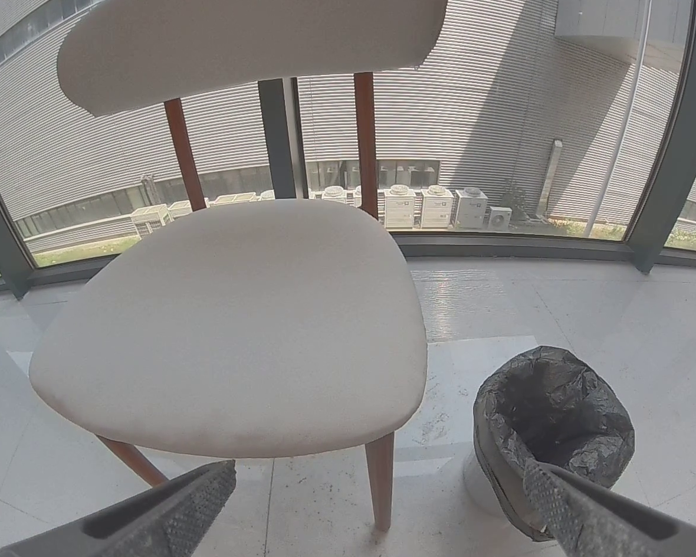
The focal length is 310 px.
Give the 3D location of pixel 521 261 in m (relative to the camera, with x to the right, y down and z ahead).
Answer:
(0.693, -0.084, 1.130)

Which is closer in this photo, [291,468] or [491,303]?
[291,468]

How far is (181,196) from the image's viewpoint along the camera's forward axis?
0.996m

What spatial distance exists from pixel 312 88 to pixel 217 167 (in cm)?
36.8

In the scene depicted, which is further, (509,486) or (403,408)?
(509,486)

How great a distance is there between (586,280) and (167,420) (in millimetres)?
1373

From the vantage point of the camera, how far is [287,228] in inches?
15.18

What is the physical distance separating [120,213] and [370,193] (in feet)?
3.404

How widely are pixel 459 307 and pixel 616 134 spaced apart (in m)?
0.917

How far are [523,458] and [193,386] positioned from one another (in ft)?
1.248

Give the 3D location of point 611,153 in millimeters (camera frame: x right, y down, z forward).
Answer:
(986, -515, 898)

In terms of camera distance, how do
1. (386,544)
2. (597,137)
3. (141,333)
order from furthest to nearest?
(597,137) > (386,544) > (141,333)

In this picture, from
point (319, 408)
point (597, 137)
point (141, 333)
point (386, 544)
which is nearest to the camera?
point (319, 408)

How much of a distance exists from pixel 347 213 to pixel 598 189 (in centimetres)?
118.2

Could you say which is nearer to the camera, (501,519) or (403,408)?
(403,408)

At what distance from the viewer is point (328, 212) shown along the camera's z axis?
0.416 meters

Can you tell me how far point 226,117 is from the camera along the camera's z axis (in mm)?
816

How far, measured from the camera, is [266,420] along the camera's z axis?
0.580 feet

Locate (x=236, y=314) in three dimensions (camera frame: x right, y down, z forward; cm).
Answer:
(-9.7, 3.0, 26.0)

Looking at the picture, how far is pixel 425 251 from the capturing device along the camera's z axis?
1.114 meters

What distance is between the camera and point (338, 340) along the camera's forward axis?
0.228 m

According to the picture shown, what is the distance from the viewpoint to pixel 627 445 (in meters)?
0.284

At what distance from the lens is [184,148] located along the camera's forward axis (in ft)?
1.505
